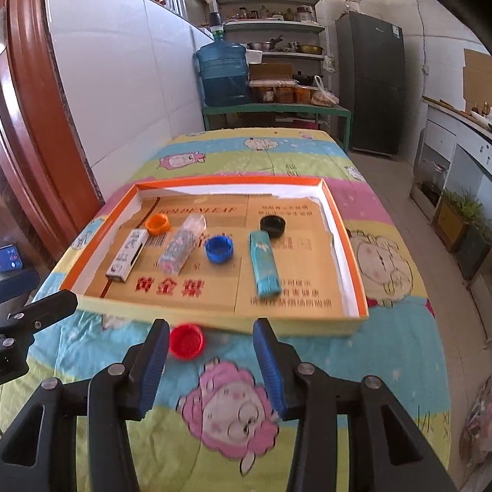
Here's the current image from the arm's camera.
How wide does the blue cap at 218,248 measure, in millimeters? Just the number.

31

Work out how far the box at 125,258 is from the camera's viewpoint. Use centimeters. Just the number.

25.9

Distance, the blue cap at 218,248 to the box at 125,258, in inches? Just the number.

4.3

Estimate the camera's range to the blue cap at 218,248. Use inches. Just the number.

10.1

